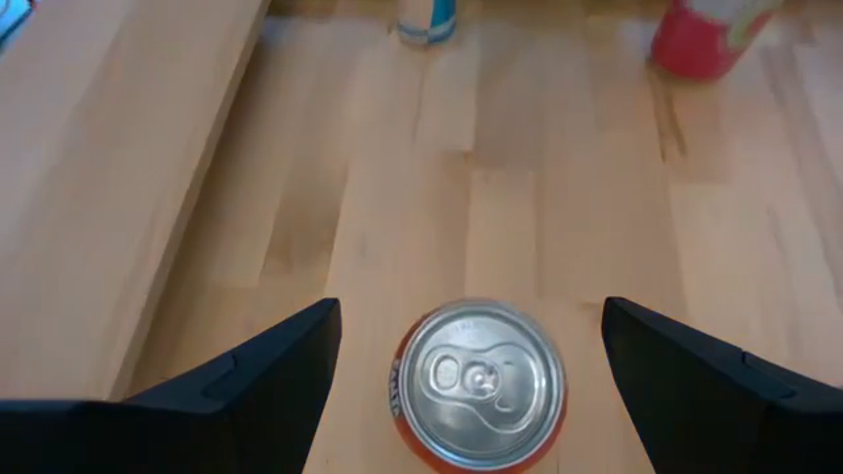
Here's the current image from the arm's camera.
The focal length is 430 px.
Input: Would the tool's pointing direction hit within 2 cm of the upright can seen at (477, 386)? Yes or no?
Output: No.
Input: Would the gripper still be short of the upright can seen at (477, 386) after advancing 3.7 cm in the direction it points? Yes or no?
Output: No.
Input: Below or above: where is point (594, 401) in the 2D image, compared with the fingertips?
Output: Below.
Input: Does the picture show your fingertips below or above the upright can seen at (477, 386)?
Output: Above.
